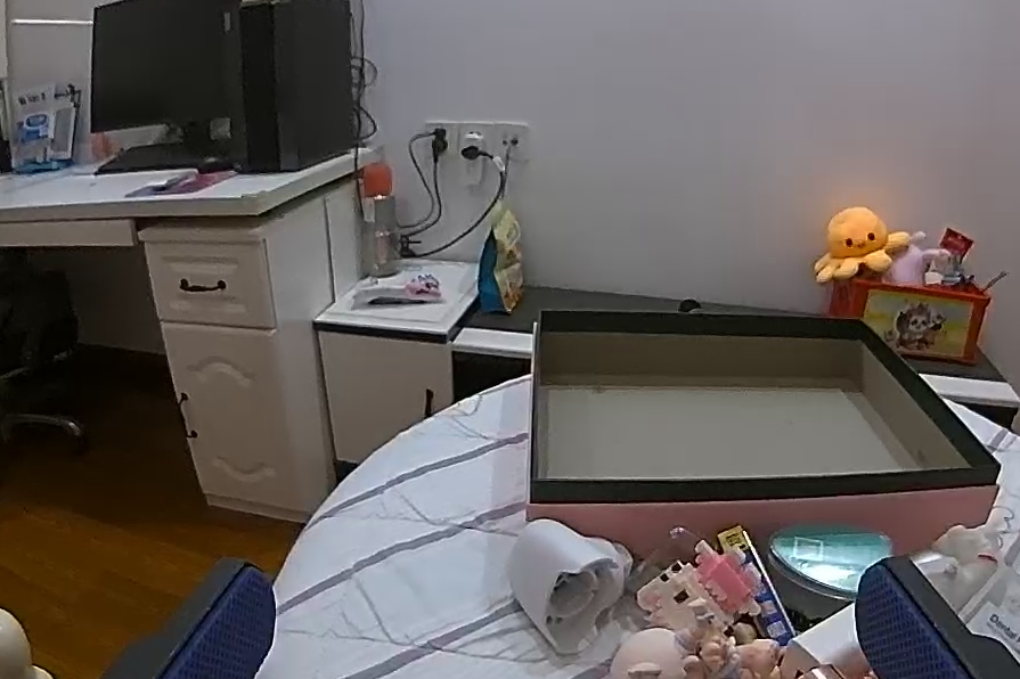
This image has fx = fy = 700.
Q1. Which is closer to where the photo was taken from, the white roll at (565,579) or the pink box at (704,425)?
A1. the white roll

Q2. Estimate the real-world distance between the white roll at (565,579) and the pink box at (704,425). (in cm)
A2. 21.3 centimetres

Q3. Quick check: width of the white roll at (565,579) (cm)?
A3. 5.4 centimetres

